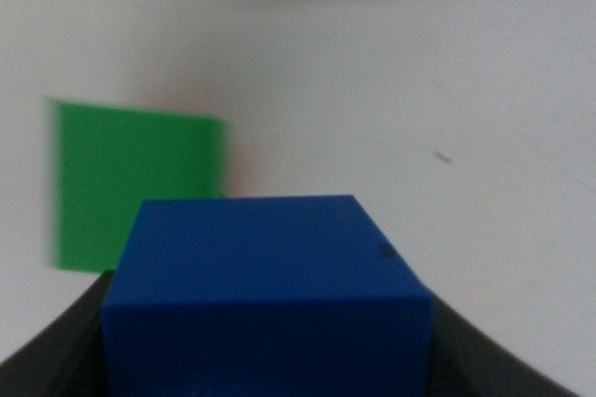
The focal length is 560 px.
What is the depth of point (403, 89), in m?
0.261
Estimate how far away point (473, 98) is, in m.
0.261
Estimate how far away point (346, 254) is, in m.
0.116
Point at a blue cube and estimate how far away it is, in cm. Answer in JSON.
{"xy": [269, 302], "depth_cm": 9.7}
